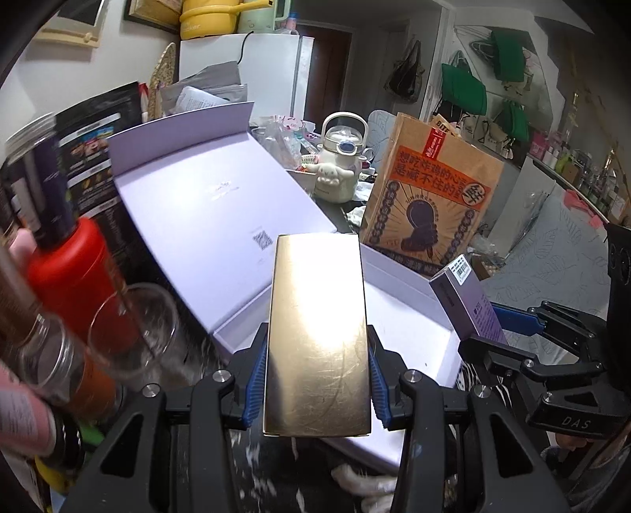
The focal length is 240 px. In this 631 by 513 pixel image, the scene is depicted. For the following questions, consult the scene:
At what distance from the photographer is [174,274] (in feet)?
0.671

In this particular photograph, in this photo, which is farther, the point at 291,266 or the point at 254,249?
the point at 254,249

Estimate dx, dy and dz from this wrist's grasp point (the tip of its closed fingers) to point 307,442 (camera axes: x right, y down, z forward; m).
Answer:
(-0.007, 0.136, 0.060)

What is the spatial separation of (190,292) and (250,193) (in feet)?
0.479

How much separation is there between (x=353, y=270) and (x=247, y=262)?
0.533ft

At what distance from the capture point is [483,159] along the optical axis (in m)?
0.217

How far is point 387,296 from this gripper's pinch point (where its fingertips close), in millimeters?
234

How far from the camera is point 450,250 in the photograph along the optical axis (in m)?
0.310

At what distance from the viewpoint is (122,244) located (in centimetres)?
24.3

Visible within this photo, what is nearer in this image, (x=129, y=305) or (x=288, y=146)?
(x=129, y=305)

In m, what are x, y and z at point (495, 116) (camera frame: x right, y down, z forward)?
(1.684, -1.402, 1.451)

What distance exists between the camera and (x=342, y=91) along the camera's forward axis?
300.7cm

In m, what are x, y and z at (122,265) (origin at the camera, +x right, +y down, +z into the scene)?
(-0.262, -0.002, 0.254)

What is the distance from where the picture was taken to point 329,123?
42.8cm

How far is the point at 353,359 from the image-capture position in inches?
3.76

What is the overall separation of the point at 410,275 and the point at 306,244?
0.226 metres

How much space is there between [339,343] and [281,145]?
1.347 feet

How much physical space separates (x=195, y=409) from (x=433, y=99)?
6.828 ft

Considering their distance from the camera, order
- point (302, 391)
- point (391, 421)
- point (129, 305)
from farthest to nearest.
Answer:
point (129, 305)
point (302, 391)
point (391, 421)

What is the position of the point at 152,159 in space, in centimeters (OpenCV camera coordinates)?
(-20.4, -13.5, 23.2)

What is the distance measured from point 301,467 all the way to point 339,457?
0.125ft

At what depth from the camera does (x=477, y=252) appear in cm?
135.9

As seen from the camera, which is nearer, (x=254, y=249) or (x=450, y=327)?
(x=254, y=249)

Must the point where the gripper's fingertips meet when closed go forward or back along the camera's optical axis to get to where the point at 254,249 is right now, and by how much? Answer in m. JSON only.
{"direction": "forward", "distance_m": 0.131}

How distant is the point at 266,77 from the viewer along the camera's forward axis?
690 millimetres

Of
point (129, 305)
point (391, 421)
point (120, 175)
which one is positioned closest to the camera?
point (391, 421)

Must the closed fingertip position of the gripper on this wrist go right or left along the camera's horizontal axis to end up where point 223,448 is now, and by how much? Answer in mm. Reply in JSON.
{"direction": "left", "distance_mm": 24}
